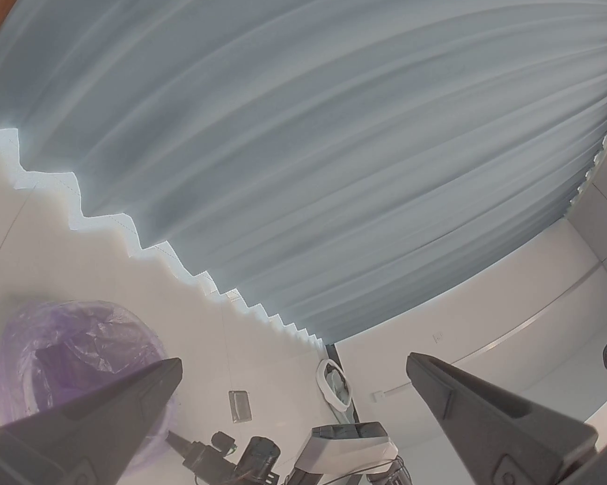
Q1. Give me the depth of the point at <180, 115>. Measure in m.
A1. 0.437

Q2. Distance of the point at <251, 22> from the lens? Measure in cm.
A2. 35.9

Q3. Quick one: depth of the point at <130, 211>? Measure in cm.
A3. 62.3

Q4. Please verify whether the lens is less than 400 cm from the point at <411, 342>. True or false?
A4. True

